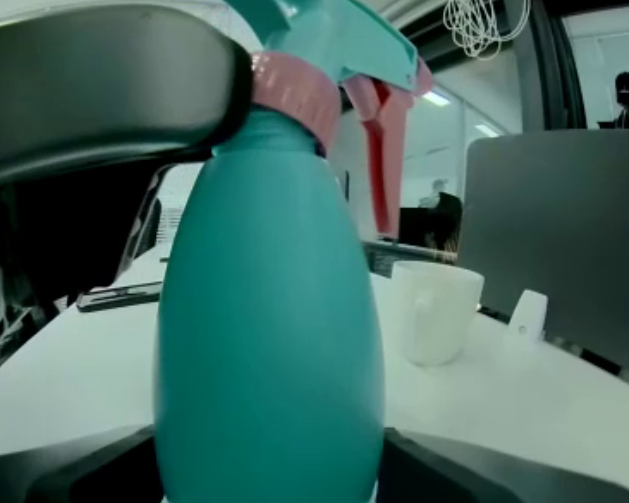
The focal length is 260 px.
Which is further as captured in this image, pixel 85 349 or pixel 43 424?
pixel 85 349

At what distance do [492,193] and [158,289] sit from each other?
0.505 metres

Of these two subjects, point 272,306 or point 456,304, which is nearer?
point 272,306

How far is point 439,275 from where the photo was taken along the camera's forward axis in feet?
0.792

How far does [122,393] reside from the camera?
0.131 m

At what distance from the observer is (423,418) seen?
5.58 inches

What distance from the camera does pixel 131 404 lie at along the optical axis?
0.406ft

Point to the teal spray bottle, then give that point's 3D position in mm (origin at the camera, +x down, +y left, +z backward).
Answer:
[268,361], at (21, 8, -46)

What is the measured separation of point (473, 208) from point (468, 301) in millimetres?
234

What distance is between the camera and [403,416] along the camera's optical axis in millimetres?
143

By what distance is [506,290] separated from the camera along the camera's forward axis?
318 millimetres

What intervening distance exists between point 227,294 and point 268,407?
0.024 meters

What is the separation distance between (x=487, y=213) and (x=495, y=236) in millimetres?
34

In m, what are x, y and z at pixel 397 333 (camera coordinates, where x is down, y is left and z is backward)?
(0.072, -0.077, -0.226)

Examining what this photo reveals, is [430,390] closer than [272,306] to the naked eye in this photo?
No

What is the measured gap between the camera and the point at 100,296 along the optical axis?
0.305 meters

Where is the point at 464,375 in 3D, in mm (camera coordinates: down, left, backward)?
(98, -132, -195)

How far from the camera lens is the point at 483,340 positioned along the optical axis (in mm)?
266
